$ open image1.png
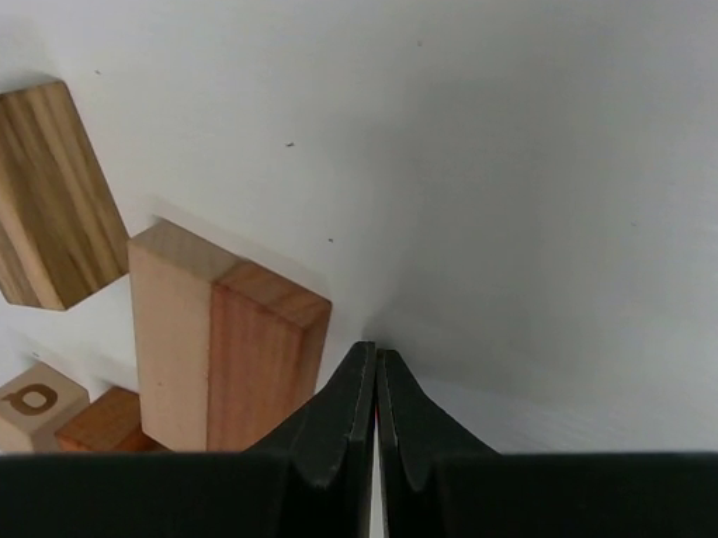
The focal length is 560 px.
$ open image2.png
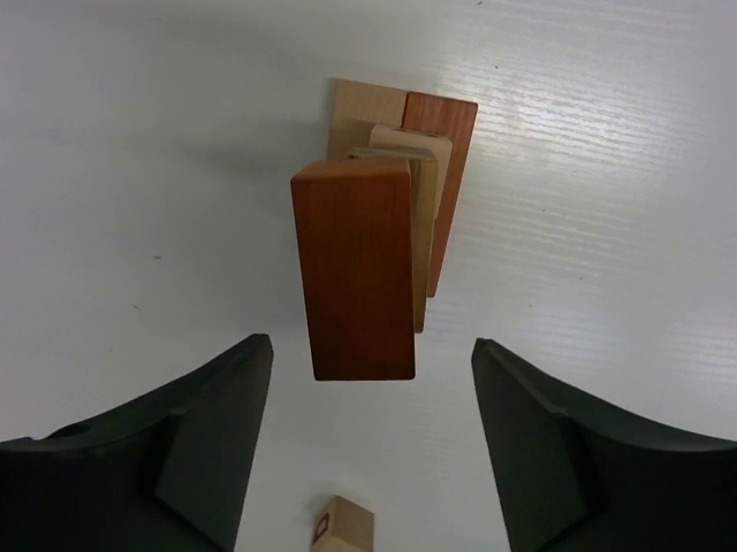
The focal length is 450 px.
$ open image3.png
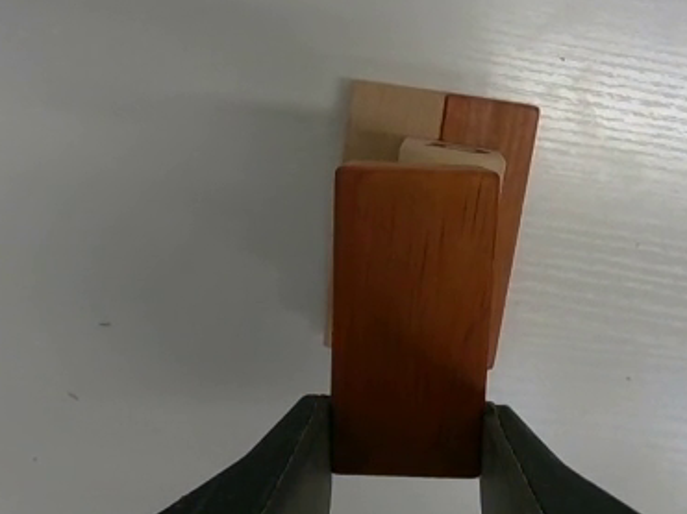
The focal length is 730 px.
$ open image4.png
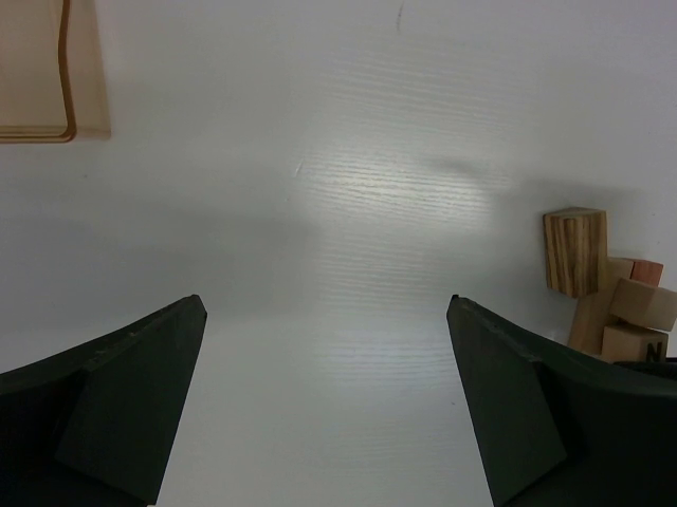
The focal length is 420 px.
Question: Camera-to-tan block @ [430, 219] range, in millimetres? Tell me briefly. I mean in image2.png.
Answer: 144 mm from the camera.

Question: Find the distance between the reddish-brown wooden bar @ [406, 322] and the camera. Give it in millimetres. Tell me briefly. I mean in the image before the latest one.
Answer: Close to 135 mm.

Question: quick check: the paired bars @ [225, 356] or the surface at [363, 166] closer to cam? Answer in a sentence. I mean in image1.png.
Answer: That would be the surface at [363, 166].

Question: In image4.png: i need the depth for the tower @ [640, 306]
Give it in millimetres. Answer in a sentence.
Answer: Its depth is about 300 mm.

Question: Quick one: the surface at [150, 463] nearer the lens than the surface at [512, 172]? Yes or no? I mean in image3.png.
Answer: no

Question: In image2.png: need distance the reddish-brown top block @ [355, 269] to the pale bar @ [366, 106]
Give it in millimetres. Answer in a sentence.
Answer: I'd say 99 mm.

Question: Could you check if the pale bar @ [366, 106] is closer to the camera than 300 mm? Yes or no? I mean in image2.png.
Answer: yes

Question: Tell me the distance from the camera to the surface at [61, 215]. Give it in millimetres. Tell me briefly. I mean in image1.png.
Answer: Roughly 159 mm from the viewpoint.

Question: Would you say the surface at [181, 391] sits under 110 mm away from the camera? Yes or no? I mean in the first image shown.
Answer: no

